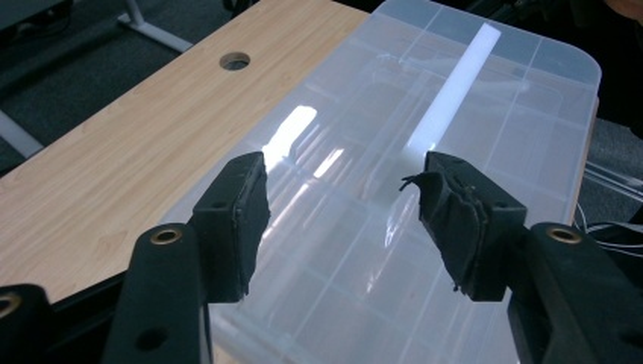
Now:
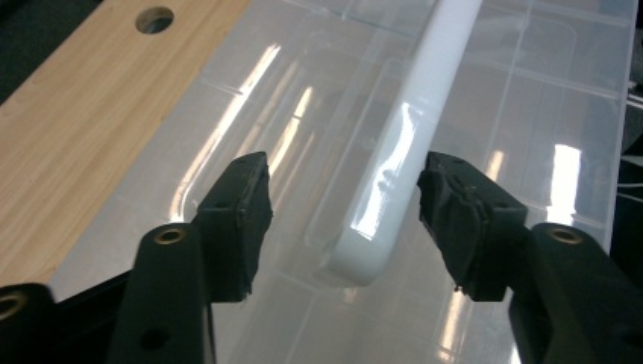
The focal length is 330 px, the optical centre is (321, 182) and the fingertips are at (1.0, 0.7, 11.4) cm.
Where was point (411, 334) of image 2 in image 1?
[412, 331]
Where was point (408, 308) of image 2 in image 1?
[411, 308]
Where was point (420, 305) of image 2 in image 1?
[422, 307]
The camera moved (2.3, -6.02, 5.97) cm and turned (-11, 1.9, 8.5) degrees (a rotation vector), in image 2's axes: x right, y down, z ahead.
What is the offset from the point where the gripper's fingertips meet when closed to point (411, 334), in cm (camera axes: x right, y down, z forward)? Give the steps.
Same point in image 1: (412, 331)
Lens distortion: small
Without the rotation = (412, 331) rotated by (11, -1.9, -8.5) degrees = (410, 246)
Shift in y = 246 − 334 = -88 px
Pixels from centre = 246 − 182 = 64 px
Depth = (focal length × move down − pixels from centre × move ahead) / shift = (330 × (-6.02) − 64 × 5.97) / (-88) = (-1986.6 − 382.08) / (-88) = -2368.68 / (-88) = 26.9 cm
Right of the camera = (x − centre x) × depth / focal length = (411 − 321) × 26.9 / 330 = 7.3 cm
Down from the camera = (y − centre y) × depth / focal length = (334 − 182) × 26.9 / 330 = 12.4 cm
From the fingertips = (right, down, depth) − fingertips = (7.3, 12.4, 26.9) − (1.0, 0.7, 11.4) = (6.3, 11.7, 15.5) cm
Between the fingers? no
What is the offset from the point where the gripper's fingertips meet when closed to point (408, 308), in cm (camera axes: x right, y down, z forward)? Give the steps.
Same point in image 1: (411, 308)
Lens distortion: small
Without the rotation = (411, 308) rotated by (11, -1.9, -8.5) degrees = (407, 226)
Shift in y = 226 − 308 = -82 px
Pixels from centre = 226 − 182 = 44 px
Depth = (focal length × move down − pixels from centre × move ahead) / shift = (330 × (-6.02) − 44 × 5.97) / (-82) = (-1986.6 − 262.68) / (-82) = -2249.28 / (-82) = 27.4 cm
Right of the camera = (x − centre x) × depth / focal length = (408 − 321) × 27.4 / 330 = 7.2 cm
Down from the camera = (y − centre y) × depth / focal length = (308 − 182) × 27.4 / 330 = 10.5 cm
From the fingertips = (right, down, depth) − fingertips = (7.2, 10.5, 27.4) − (1.0, 0.7, 11.4) = (6.2, 9.8, 16.0) cm
Between the fingers? no
